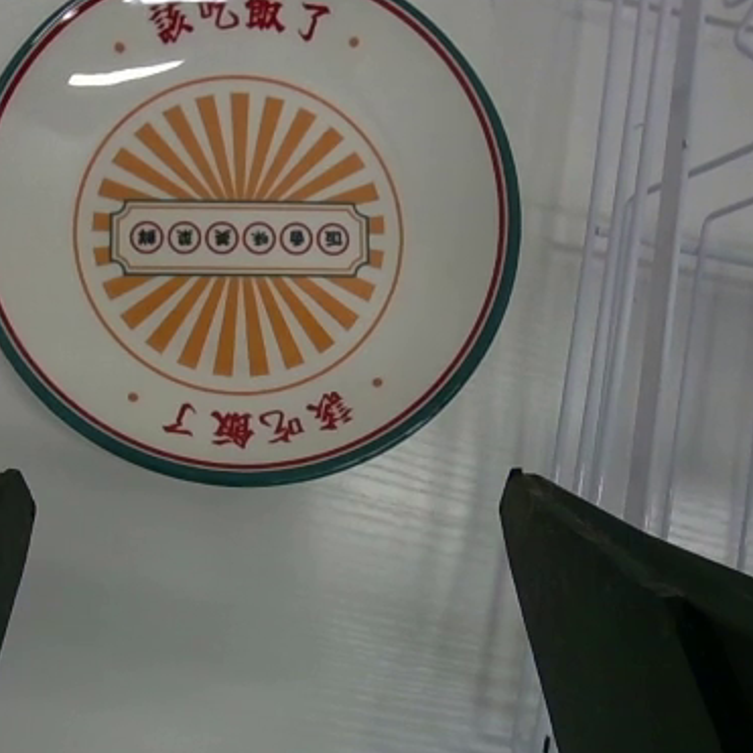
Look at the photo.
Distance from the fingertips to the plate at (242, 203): 17.7 cm.
